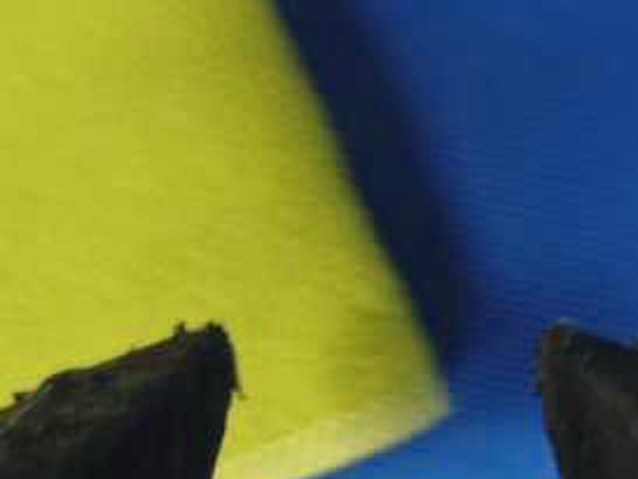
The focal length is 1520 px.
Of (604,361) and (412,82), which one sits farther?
(412,82)

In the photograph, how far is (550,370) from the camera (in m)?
0.148

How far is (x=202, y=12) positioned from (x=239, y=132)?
0.054 feet

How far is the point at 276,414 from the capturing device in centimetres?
20.0

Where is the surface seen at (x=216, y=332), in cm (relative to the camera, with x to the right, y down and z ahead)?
(-1.0, 0.9, 14.6)

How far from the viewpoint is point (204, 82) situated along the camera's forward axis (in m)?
0.202

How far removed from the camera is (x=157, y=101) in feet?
0.665

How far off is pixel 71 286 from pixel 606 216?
72 millimetres

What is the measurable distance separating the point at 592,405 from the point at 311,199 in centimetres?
7.9

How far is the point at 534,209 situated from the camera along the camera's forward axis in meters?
0.204

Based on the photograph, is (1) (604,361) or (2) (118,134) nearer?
(1) (604,361)

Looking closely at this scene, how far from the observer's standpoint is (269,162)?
0.202 metres

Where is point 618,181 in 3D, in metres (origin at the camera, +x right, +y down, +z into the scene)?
(0.040, -0.008, 0.202)

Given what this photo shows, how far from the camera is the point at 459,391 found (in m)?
0.204

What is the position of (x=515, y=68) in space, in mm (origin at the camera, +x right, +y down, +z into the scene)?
(26, -23, 204)

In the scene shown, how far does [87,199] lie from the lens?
7.99 inches

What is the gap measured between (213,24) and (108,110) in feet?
0.059

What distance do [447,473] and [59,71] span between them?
2.94 inches

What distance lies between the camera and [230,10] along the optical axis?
20.3cm

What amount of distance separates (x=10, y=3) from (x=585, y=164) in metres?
0.079
